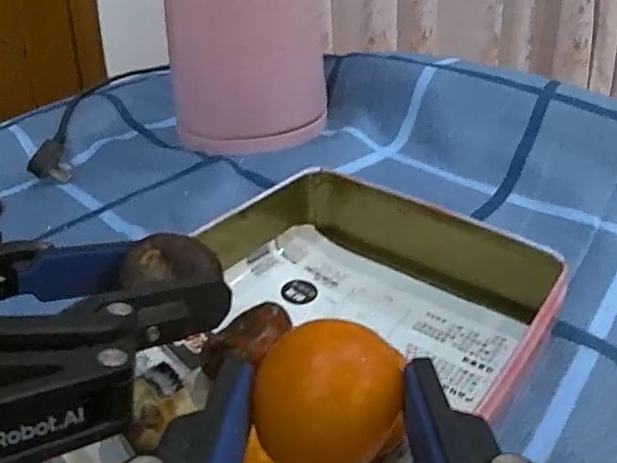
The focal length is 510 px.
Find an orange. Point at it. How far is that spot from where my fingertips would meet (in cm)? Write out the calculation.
Where the fingertips would meet: at (327, 386), depth ≈ 12.9 cm
Orange: at (327, 398), depth ≈ 10.5 cm
Forward = object depth - fingertip depth = 10.5 - 12.9 = -2.4 cm
Right of the fingertips ≈ 0.0 cm
Down from the fingertips ≈ -0.4 cm
Total distance = √(forward² + right² + down²) = √((-2.4)² + 0.0² + (-0.4)²) = 2.4 cm
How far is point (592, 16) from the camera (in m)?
1.142
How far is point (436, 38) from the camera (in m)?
1.154
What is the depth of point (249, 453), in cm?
15.3
